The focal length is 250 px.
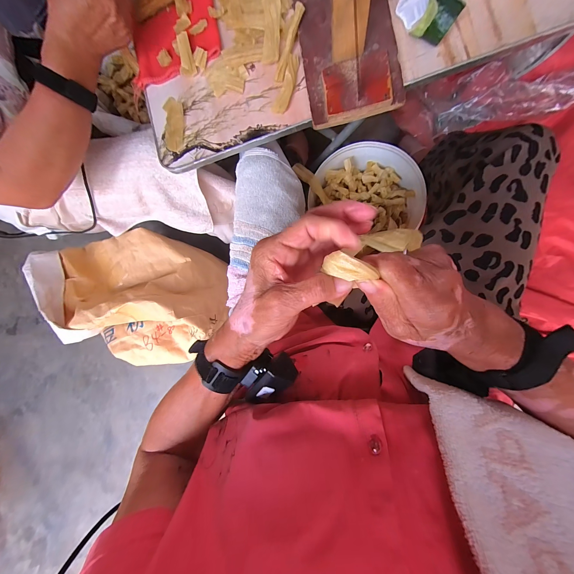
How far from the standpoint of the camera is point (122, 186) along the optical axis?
0.478 metres

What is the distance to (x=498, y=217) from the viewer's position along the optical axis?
32.8 cm

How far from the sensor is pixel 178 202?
0.507 meters

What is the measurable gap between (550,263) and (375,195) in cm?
38.3

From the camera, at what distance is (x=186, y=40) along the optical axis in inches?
14.54

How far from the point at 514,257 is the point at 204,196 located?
0.535 metres

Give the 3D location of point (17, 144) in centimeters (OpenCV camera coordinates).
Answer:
(-37.8, -20.0, 34.4)

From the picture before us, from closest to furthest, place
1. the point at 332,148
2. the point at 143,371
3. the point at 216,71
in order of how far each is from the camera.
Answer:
the point at 216,71 < the point at 332,148 < the point at 143,371

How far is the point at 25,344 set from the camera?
1.080 metres

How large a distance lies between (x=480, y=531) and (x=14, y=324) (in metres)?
1.641

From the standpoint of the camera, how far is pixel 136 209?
21.36 inches

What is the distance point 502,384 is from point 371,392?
0.108 metres

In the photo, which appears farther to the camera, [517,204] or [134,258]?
[134,258]

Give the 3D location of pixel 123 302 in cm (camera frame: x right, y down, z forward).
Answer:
(-34.5, 3.3, 51.7)

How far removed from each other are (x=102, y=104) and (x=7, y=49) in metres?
0.140

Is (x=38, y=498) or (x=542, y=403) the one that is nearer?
(x=542, y=403)

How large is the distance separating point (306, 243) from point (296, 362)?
0.564ft

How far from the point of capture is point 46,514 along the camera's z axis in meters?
1.045

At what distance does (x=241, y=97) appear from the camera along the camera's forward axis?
366mm

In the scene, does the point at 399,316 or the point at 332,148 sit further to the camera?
the point at 332,148

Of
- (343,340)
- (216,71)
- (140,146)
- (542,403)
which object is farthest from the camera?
(140,146)

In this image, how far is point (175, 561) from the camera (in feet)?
0.563

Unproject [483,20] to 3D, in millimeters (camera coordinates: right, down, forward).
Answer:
(246, -333, 307)
